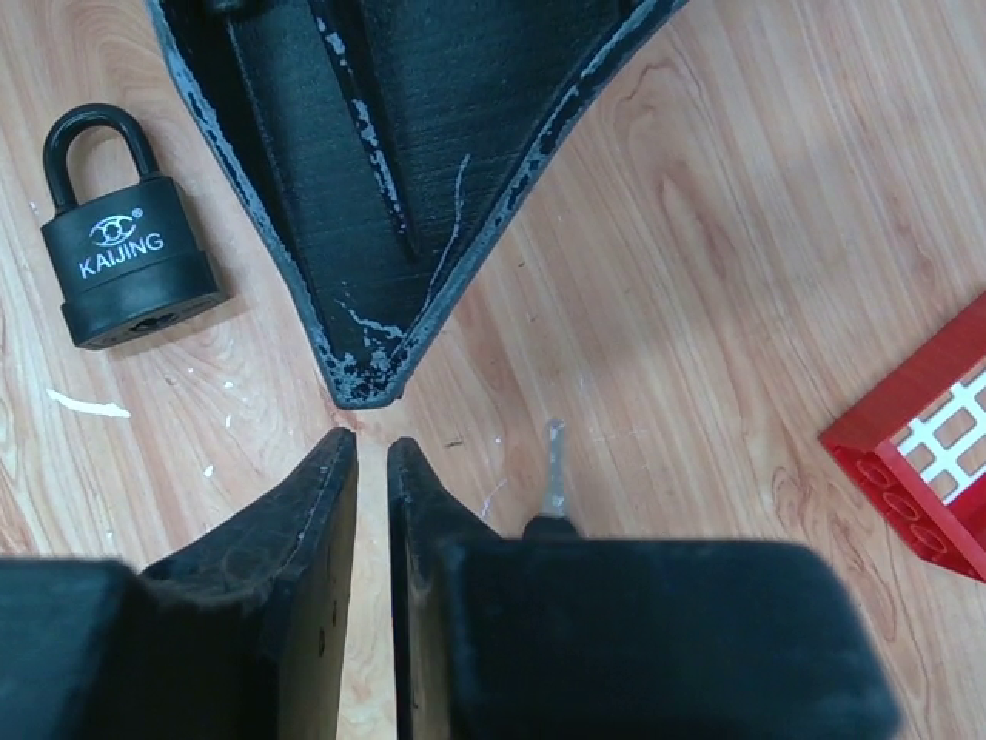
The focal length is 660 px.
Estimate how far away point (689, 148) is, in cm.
26.2
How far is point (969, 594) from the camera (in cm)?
26.3
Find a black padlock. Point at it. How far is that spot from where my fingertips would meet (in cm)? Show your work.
Where the fingertips would meet: at (370, 446), depth ~ 14.9 cm
Black padlock: at (133, 270), depth ~ 23.5 cm
Ahead = object depth - fingertip depth = 23.5 - 14.9 = 8.6 cm
Right of the fingertips ~ -8.8 cm
Down from the fingertips ~ -5.2 cm
Total distance = sqrt(ahead**2 + right**2 + down**2) = sqrt(8.6**2 + (-8.8)**2 + (-5.2)**2) = 13.4 cm
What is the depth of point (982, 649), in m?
0.26
